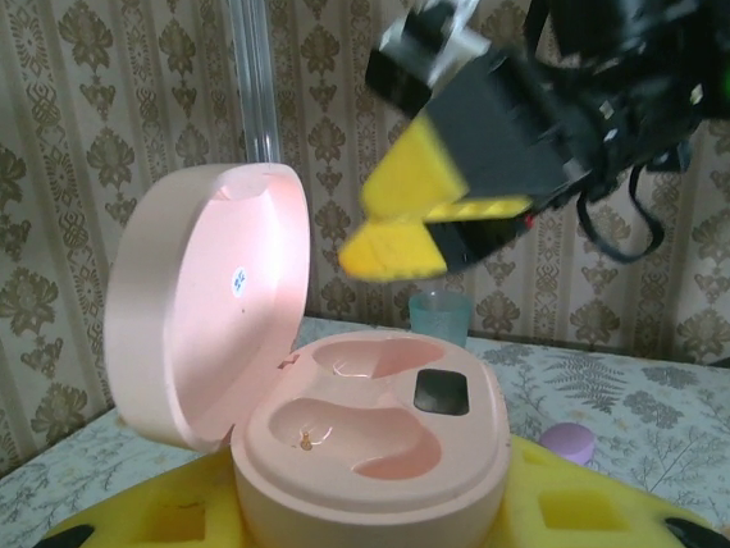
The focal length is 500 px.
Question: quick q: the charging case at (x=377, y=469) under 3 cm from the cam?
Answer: no

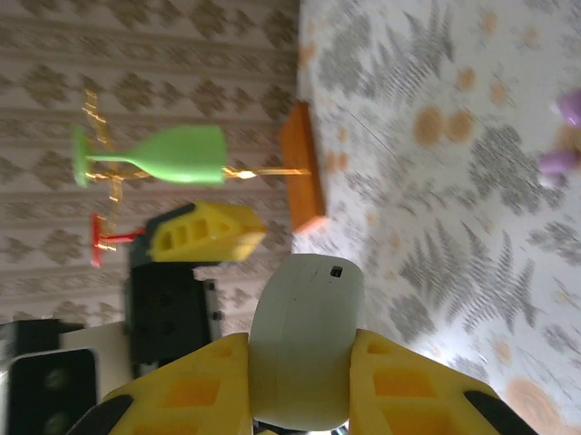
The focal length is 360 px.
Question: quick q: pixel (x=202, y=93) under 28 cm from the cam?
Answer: no

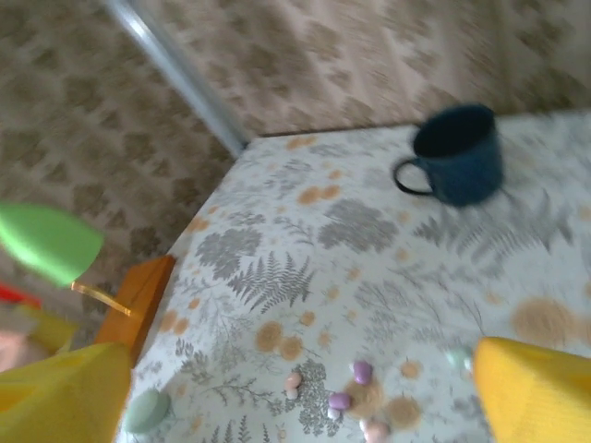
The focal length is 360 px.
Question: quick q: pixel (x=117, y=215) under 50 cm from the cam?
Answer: no

